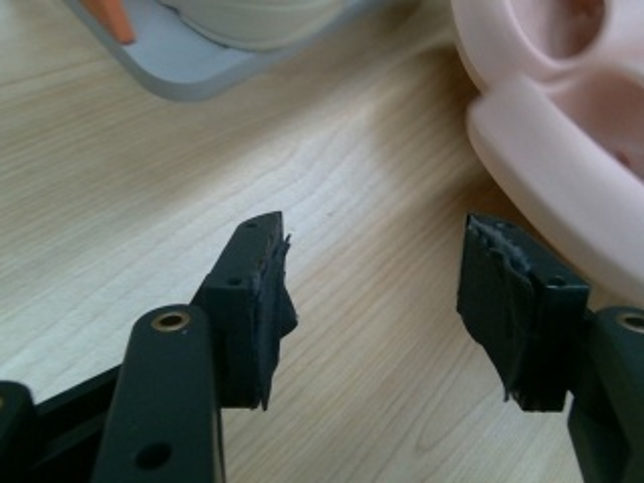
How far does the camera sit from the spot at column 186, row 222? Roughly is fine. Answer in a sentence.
I'd estimate 0.18 m.
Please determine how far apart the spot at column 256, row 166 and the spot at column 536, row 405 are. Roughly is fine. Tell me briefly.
About 0.15 m apart.
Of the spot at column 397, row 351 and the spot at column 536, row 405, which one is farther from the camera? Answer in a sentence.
The spot at column 397, row 351 is the more distant one.
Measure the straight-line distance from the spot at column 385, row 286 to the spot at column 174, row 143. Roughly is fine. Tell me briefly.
About 0.11 m.
